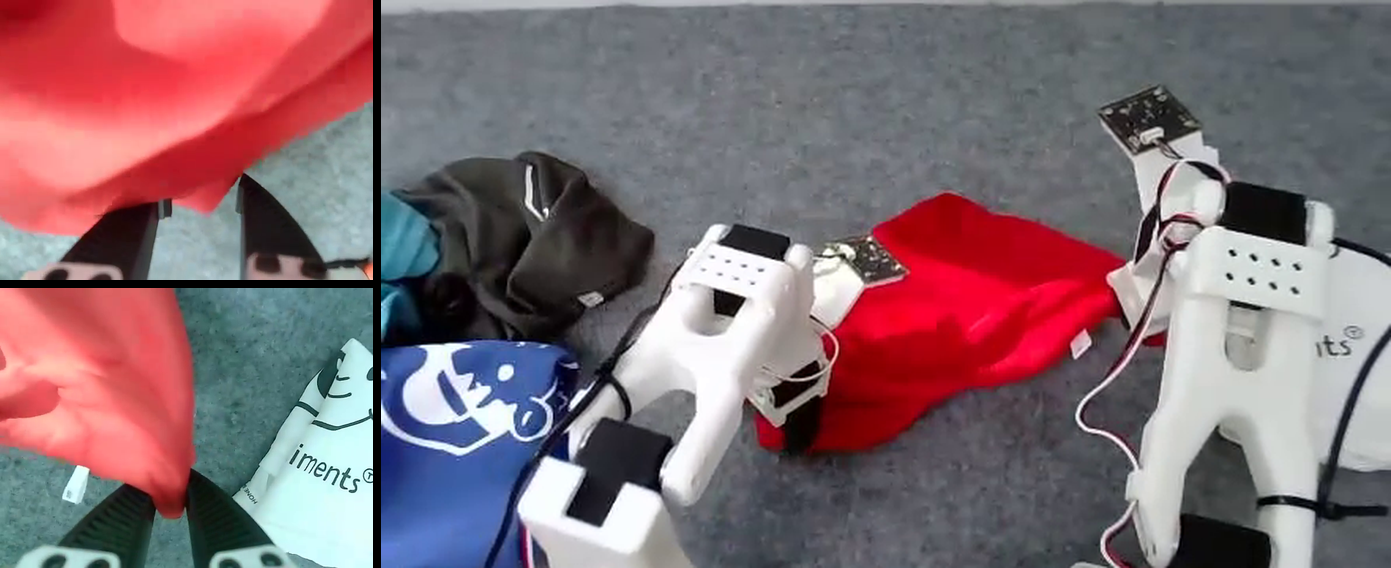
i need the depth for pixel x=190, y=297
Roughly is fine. Approx. 185mm.
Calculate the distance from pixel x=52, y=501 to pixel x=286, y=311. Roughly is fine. Approx. 234mm.
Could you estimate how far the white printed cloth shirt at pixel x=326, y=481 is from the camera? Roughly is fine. Approx. 209mm.
